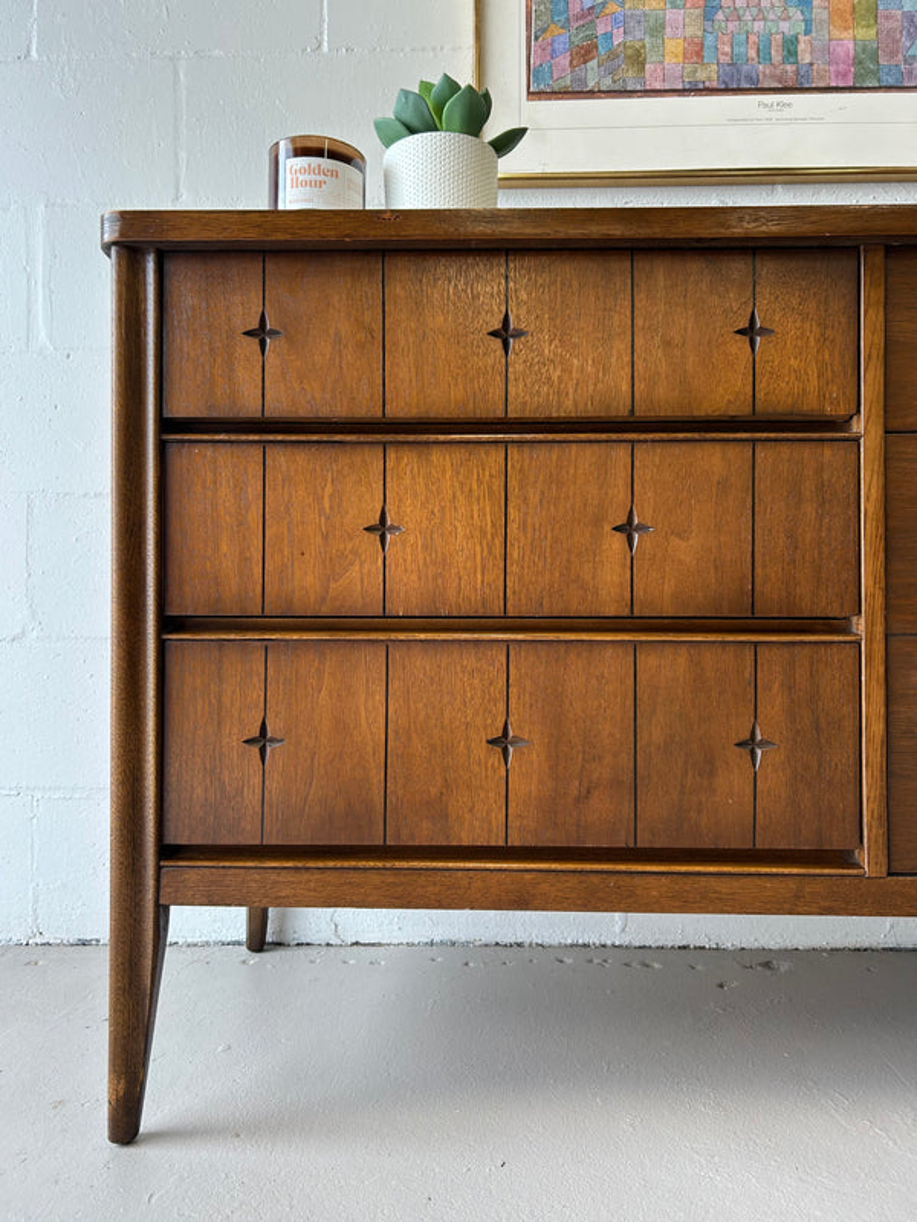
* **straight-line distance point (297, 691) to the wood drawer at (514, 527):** 225 mm.
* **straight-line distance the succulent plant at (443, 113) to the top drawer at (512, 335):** 261 mm.
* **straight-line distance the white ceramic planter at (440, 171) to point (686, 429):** 330 mm.
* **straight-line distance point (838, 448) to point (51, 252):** 911 mm.
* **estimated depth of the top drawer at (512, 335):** 937 mm.
